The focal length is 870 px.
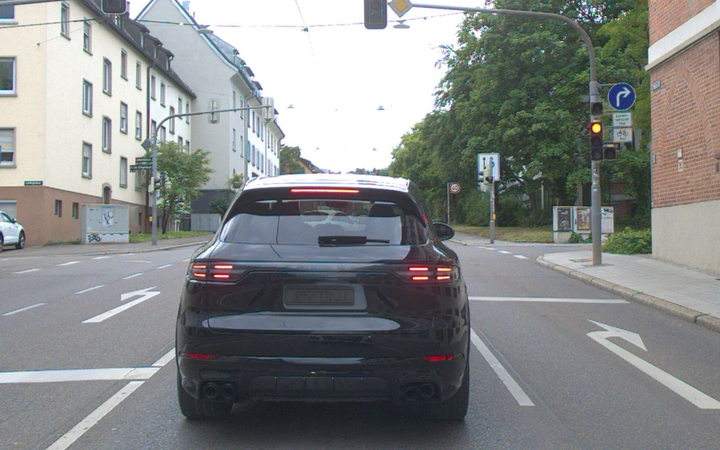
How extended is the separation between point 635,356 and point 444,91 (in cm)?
5463

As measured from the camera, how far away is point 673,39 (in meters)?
18.2

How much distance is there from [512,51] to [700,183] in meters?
25.4

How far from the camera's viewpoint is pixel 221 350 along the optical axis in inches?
211

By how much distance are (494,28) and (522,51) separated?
1.79 meters

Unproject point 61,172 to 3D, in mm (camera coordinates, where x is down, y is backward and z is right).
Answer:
(-2213, -39049, -13175)

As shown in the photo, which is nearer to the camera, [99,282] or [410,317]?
[410,317]

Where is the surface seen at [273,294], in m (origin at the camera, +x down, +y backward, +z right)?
(0.40, -5.37, -0.52)

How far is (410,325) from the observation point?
5443 millimetres

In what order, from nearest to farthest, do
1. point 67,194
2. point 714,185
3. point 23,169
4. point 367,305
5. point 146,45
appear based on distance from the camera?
point 367,305 → point 714,185 → point 23,169 → point 67,194 → point 146,45

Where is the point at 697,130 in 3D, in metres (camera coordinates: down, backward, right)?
(-1.78, -17.02, 6.68)

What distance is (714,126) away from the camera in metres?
16.3

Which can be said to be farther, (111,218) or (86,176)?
(86,176)

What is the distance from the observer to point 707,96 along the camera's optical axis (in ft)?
54.3

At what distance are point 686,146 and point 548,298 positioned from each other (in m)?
5.91

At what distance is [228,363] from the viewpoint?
17.7 ft

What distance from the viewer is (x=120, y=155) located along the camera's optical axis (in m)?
48.4

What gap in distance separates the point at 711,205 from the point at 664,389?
10.4 metres

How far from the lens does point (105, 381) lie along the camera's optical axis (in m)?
7.33

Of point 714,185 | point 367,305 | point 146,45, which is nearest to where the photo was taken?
point 367,305

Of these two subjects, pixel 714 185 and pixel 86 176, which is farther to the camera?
pixel 86 176

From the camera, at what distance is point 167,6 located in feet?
225

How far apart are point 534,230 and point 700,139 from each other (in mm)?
26326
